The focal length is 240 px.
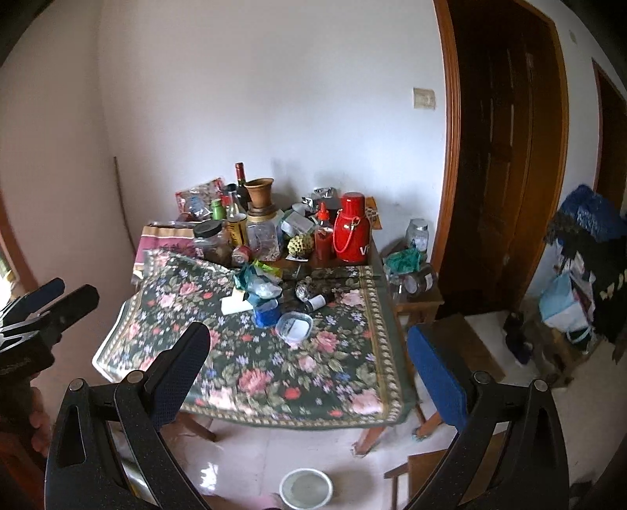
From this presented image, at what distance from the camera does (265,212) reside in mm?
681

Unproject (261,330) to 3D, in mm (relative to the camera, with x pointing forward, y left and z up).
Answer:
(518, 99, -158)

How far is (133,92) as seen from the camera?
0.680 m

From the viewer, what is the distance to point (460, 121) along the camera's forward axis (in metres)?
0.701

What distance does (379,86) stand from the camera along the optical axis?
68.4cm

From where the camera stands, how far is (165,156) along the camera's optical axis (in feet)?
2.852

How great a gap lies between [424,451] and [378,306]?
0.837 meters

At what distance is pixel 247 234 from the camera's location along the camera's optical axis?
726mm

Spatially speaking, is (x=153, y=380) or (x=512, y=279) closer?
(x=153, y=380)

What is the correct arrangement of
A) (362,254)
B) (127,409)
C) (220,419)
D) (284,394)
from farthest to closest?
(362,254), (220,419), (284,394), (127,409)

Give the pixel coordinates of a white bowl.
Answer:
(306, 489)

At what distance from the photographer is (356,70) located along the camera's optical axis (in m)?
0.656

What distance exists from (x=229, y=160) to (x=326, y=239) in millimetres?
537

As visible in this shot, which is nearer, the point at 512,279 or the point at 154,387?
the point at 154,387

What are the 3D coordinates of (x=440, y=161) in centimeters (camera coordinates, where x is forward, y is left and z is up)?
(81.8, -54.7, 39.9)

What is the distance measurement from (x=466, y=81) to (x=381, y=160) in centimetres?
132.1

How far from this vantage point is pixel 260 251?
0.748 metres

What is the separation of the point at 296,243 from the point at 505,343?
1.443m
